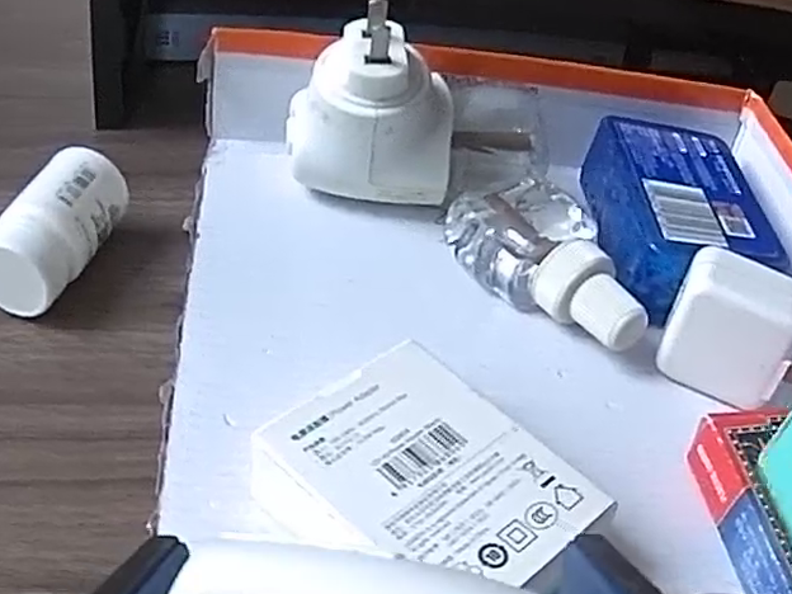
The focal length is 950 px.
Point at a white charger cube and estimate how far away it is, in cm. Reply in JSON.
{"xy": [732, 324], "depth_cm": 27.8}
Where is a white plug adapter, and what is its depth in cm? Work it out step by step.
Position in the image: (368, 121)
Opposite edges: (294, 94), (454, 108)
Span in the image = sqrt((454 - 294)^2 + (108 - 94)^2) = 161 px
Actual span: about 5.6 cm
Depth = focal length * actual span / span in the image = 950 * 5.6 / 161 = 33.0 cm
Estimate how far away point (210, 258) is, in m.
0.319
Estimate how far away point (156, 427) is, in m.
0.266
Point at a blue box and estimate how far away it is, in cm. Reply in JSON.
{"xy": [687, 197], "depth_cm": 32.7}
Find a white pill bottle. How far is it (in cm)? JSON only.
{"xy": [52, 227], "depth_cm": 28.0}
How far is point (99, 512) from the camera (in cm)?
24.1
